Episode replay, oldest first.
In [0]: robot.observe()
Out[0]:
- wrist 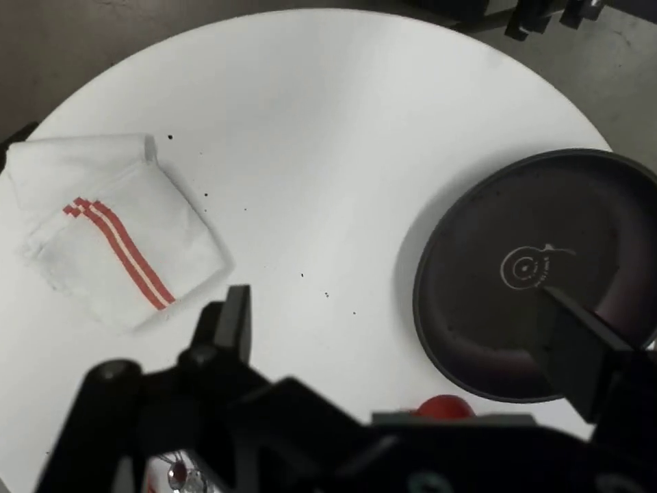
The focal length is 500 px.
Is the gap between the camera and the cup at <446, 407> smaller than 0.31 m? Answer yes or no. no
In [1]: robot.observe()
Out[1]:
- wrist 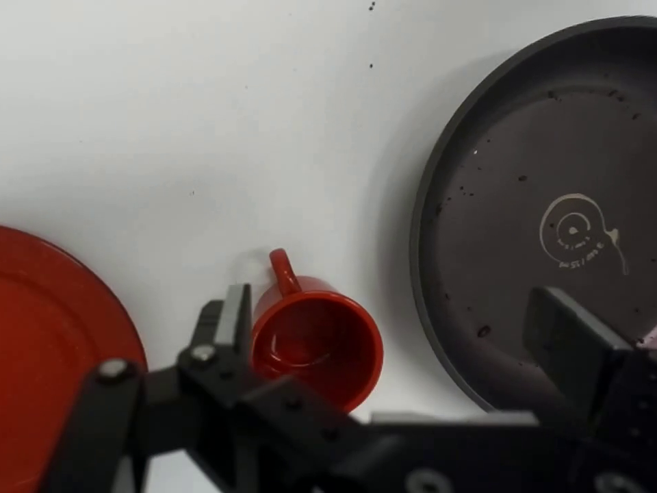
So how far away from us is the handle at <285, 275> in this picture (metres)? 0.351 m
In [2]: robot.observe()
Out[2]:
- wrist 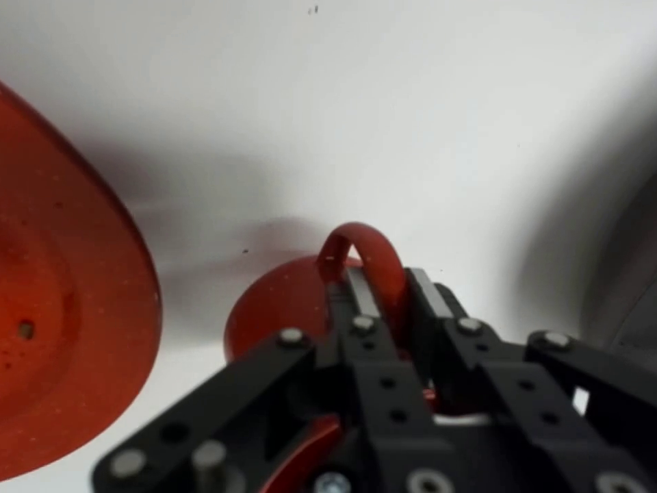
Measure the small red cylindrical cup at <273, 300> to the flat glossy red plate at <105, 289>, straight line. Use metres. 0.074 m
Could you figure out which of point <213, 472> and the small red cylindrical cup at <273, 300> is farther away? the small red cylindrical cup at <273, 300>
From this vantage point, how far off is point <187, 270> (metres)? 0.230 m
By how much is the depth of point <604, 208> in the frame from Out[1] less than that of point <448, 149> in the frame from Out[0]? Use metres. 0.137 m
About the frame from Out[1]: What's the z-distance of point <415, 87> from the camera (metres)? 0.403 m
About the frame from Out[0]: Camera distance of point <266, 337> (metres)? 0.631 m
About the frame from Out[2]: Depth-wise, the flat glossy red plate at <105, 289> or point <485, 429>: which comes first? point <485, 429>
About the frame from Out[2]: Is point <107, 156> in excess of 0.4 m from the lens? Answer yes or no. no
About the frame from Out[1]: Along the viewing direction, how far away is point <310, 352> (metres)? 0.400 m
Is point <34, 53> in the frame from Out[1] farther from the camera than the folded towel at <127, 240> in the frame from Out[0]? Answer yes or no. no
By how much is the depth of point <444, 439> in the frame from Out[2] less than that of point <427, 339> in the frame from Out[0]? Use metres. 0.524 m
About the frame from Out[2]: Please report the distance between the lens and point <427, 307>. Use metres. 0.145 m
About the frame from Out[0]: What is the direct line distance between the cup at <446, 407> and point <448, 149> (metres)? 0.342 m
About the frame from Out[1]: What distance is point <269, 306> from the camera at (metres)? 0.335 m
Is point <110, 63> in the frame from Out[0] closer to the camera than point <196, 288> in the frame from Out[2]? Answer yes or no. no
